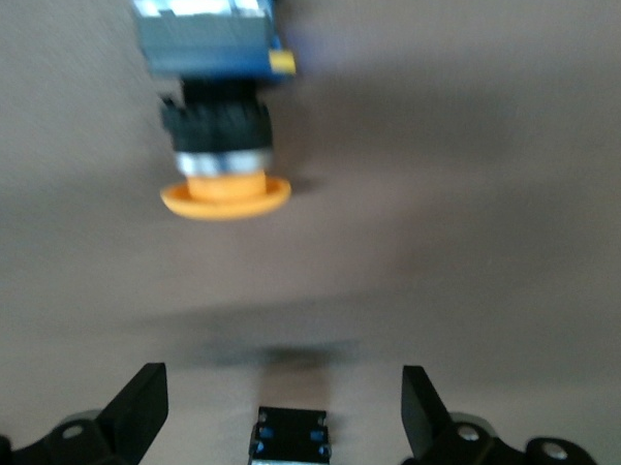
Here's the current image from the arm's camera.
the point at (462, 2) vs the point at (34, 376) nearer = the point at (462, 2)
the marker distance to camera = marker not visible
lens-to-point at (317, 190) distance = 14.5 cm
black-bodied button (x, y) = (289, 446)
